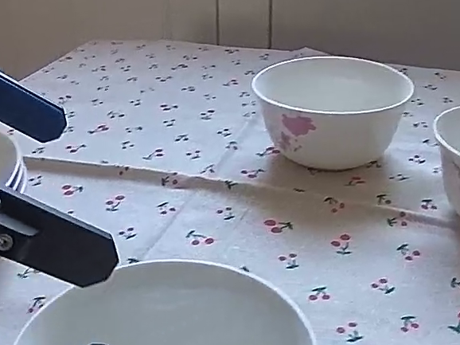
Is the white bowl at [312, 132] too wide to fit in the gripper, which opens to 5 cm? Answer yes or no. yes
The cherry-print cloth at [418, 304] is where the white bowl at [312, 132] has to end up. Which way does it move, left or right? right
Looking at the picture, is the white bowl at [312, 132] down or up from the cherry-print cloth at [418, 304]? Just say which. up
